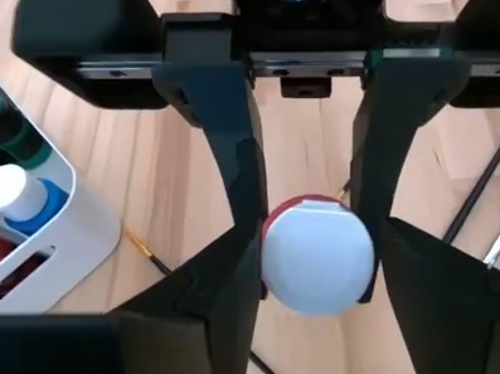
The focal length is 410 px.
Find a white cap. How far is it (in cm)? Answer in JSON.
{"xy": [13, 194], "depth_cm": 21.7}
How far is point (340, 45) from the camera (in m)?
0.136
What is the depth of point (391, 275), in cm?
9.7
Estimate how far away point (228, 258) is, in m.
0.080
